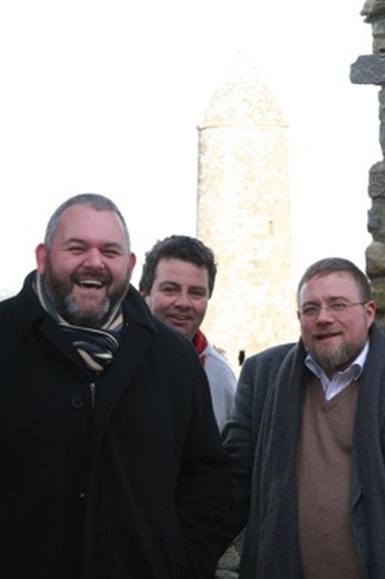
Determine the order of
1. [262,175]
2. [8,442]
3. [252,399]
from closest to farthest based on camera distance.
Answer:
[8,442], [252,399], [262,175]

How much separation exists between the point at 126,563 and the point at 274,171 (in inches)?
1235

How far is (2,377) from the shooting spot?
330 cm

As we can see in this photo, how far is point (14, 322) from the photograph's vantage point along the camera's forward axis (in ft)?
11.1

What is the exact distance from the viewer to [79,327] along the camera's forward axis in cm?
337

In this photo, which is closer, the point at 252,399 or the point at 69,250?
the point at 69,250

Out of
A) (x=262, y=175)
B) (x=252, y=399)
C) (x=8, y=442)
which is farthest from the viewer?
(x=262, y=175)

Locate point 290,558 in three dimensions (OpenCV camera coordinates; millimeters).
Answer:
(248, 684, 3607)

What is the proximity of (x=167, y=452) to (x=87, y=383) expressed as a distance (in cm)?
27

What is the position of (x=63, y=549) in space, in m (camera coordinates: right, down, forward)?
(-0.29, 0.59, 3.24)

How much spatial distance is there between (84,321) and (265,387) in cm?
74

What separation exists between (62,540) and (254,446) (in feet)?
2.78

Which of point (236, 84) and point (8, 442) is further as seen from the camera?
point (236, 84)

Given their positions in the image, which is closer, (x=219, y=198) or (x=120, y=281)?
(x=120, y=281)

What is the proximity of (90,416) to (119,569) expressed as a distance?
0.36m

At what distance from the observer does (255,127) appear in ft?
113

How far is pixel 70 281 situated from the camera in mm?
3353

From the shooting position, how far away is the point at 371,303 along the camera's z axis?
374 cm

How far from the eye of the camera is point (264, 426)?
3.82m

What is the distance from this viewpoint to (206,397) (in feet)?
11.8

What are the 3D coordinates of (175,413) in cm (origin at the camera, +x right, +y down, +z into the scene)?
(-4, 30, 348)

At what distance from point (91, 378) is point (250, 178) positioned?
1230 inches

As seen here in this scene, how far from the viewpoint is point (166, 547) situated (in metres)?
3.35
